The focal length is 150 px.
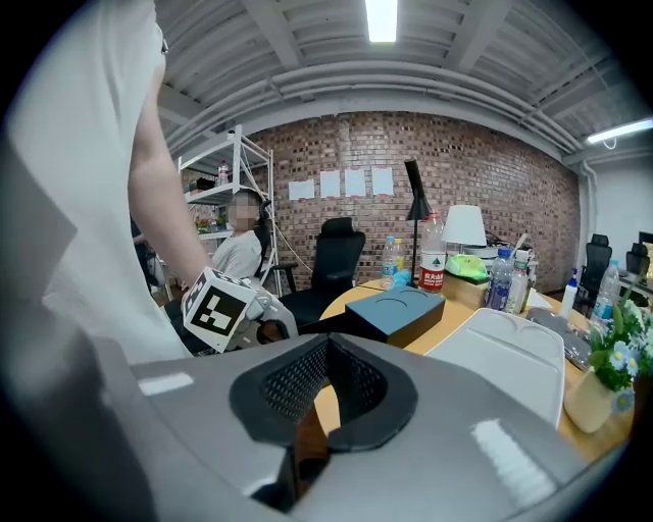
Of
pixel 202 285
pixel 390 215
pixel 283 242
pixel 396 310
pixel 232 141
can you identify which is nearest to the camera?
pixel 202 285

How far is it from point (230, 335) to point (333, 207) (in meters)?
1.520

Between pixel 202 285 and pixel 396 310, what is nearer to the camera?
pixel 202 285

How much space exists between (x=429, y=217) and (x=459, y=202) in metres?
1.367

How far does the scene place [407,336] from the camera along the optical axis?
284 mm

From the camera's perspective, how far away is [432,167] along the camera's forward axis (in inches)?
48.95

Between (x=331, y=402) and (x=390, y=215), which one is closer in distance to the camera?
(x=331, y=402)

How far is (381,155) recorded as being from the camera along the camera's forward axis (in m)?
1.323

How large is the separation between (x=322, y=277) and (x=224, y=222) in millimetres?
1135

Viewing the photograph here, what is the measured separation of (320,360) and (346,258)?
3.837ft

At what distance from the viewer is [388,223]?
1463 millimetres

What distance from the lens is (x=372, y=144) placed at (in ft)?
4.305

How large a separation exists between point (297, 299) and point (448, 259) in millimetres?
1060

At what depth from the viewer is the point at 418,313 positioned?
30.3 centimetres

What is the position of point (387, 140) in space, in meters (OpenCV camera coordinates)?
(0.603, -1.197, 1.275)

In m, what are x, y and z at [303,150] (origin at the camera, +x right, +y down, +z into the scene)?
(-0.258, -1.171, 1.458)

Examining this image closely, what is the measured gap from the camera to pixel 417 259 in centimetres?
145.9

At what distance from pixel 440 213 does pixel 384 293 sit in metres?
1.439

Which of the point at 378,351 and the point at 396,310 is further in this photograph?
the point at 396,310

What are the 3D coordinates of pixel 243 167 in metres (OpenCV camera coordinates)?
(-0.725, -0.785, 1.122)

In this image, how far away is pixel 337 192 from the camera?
4.899ft

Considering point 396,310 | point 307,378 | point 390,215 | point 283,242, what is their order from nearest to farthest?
1. point 307,378
2. point 396,310
3. point 390,215
4. point 283,242

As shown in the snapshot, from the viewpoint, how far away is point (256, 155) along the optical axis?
130.1cm
